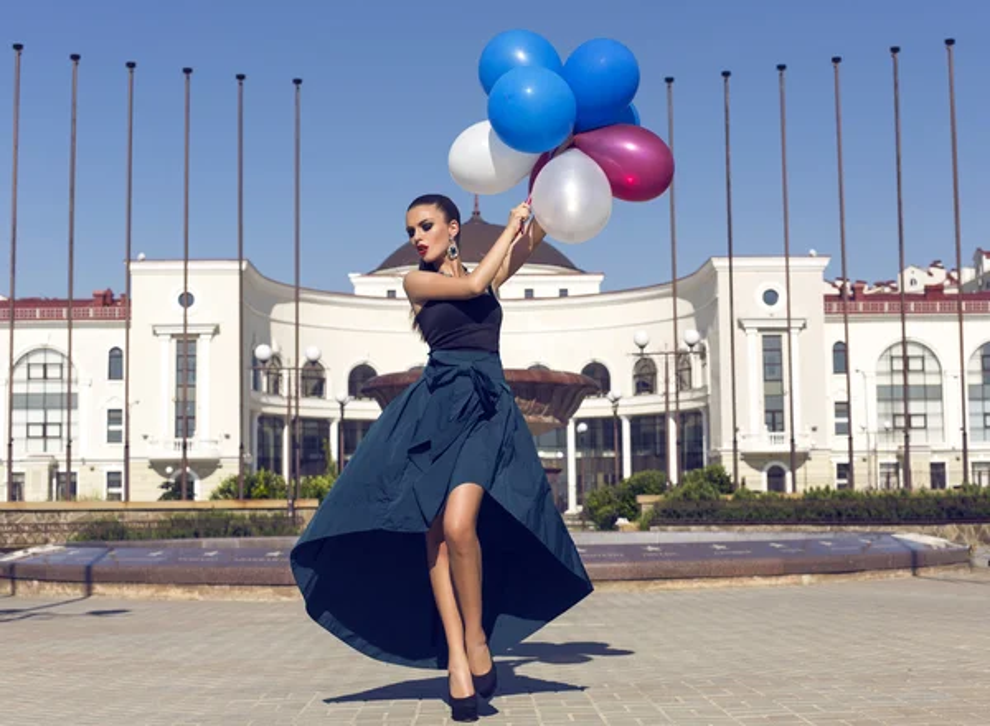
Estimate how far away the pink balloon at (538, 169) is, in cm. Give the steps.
Edge pixels: (554, 150), (528, 193)
True size ~ 21.9 cm
Size in the image = sqrt((554 - 528)**2 + (193 - 150)**2) = 50 px
Focal length ~ 1270 px
Depth = focal length * true size / size in the image = 1270 * 21.9 / 50 = 556.3 cm
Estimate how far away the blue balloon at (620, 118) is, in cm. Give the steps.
Edge pixels: (577, 123), (640, 115)
True size ~ 27.4 cm
Size in the image = sqrt((640 - 577)**2 + (123 - 115)**2) = 64 px
Depth = focal length * true size / size in the image = 1270 * 27.4 / 64 = 543.7 cm
